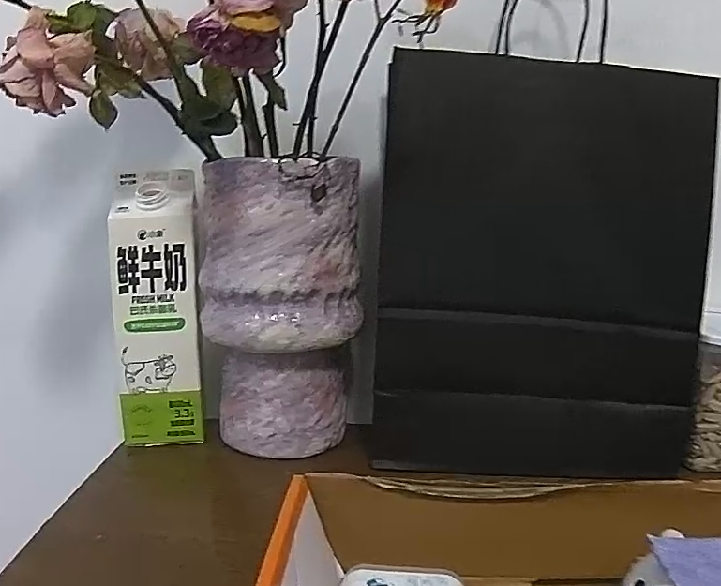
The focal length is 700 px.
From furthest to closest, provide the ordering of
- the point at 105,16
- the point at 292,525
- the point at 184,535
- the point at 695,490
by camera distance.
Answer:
the point at 105,16 > the point at 184,535 > the point at 695,490 > the point at 292,525

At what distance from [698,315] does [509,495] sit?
243 millimetres

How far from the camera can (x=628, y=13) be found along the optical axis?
57.4cm

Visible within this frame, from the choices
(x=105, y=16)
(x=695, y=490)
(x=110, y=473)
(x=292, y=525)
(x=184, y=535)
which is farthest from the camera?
(x=110, y=473)

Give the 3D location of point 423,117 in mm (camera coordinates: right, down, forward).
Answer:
(44, -131, 510)

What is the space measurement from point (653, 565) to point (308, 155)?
0.367 m

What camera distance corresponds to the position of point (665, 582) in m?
0.302

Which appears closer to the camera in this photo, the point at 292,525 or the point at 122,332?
the point at 292,525

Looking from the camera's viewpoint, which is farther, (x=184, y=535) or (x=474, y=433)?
(x=474, y=433)

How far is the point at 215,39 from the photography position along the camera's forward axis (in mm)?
419

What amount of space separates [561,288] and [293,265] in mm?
200

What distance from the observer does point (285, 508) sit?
32.7 centimetres

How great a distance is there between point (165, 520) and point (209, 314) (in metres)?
0.168

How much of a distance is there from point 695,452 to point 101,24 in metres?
0.592

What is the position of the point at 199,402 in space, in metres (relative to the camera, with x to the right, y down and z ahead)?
(-0.139, 0.091, 0.587)

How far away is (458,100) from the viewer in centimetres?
50.6

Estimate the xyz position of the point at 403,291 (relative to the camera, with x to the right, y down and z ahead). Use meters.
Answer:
(0.032, -0.002, 0.528)

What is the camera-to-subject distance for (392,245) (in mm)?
524

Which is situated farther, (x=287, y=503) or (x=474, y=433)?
(x=474, y=433)

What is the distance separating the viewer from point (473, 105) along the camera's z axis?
1.657 ft

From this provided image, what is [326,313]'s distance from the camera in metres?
0.539

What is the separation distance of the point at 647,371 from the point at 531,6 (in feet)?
1.109

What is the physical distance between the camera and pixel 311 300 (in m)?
0.533
